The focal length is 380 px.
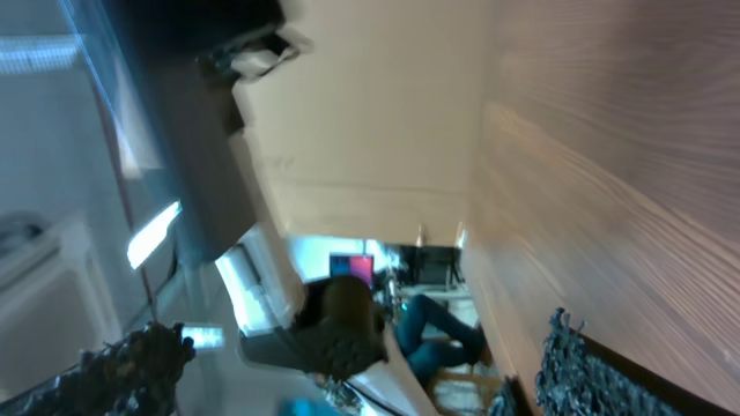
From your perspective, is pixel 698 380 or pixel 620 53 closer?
pixel 698 380

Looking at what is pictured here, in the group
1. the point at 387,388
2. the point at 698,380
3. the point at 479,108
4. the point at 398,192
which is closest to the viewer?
the point at 698,380

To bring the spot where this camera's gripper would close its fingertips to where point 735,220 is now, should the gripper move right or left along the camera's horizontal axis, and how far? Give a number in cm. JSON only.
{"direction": "right", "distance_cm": 25.7}

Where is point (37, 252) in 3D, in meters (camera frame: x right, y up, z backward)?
(-1.992, -0.279, -2.251)

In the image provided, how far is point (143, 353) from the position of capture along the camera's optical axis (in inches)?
3.07

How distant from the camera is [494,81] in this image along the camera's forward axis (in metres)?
0.775

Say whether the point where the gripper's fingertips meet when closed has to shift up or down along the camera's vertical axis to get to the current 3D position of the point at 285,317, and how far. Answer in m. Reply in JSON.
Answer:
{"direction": "down", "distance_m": 0.066}

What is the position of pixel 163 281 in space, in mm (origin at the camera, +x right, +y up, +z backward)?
(-1990, -735, -3661)

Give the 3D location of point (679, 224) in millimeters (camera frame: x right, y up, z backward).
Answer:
(254, -15, -302)

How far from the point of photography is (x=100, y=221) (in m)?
2.964

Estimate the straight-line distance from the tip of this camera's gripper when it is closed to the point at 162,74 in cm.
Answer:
20.0

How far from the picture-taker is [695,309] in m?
0.281

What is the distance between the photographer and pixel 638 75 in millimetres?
362

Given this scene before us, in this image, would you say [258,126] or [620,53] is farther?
[258,126]

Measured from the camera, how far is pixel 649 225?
33.3 centimetres

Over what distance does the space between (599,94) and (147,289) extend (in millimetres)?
3857

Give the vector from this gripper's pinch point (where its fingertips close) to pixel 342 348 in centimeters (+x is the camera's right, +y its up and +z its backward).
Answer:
(-2.1, -9.5, -24.7)

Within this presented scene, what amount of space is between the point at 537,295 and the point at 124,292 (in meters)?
3.641

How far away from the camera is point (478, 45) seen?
764 mm

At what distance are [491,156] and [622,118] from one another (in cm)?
36.8

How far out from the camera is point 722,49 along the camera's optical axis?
0.924 feet

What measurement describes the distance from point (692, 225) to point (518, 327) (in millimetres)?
324

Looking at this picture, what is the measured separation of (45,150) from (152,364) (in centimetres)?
339.9

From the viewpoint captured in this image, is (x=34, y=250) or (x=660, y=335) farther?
(x=34, y=250)

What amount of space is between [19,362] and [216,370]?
241.6cm

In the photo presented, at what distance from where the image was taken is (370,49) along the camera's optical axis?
76.7cm

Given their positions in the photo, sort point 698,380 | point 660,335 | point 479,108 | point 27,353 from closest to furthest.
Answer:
point 698,380 < point 660,335 < point 479,108 < point 27,353
